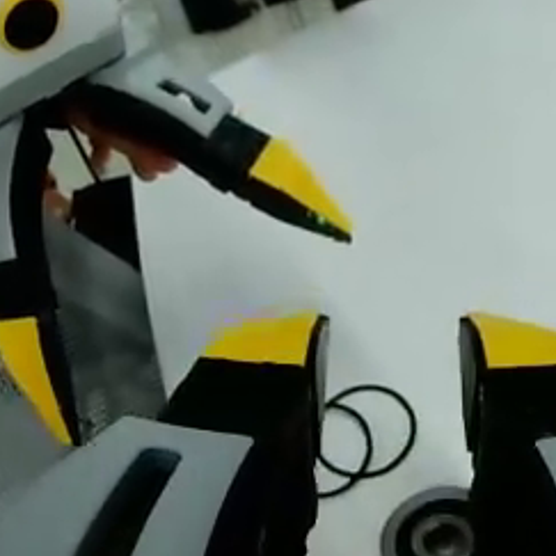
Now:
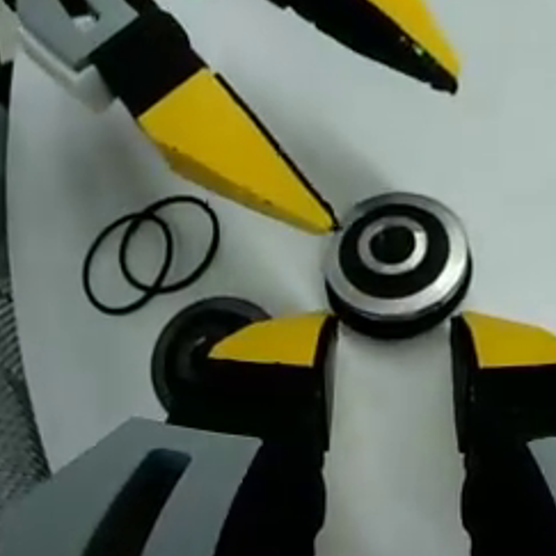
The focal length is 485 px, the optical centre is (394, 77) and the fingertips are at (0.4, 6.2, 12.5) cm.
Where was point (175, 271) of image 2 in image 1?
[377, 458]
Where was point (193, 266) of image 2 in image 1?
[394, 453]
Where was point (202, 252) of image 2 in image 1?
[402, 441]
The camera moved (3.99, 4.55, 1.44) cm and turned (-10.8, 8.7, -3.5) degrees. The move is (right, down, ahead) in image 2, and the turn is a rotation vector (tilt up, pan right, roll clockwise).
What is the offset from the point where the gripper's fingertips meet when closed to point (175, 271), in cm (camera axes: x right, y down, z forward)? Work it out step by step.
In image 1: (377, 458)
Lens distortion: too large to triangulate
Estimated depth ≈ 14.9 cm
Right of the camera ≈ -7.8 cm
Down from the camera ≈ 6.8 cm
Offset = (right, down, depth) - fingertips = (-7.8, 6.8, 14.9) - (0.4, 6.2, 12.5) = (-8.2, 0.6, 2.4) cm
Between the fingers? no
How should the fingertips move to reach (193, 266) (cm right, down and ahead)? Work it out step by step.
In image 1: (394, 453)
Lens distortion: too large to triangulate
Estimated depth ≈ 15.0 cm
Right of the camera ≈ -7.0 cm
Down from the camera ≈ 6.6 cm
Offset = (right, down, depth) - fingertips = (-7.0, 6.6, 15.0) - (0.4, 6.2, 12.5) = (-7.4, 0.4, 2.5) cm
Between the fingers? no
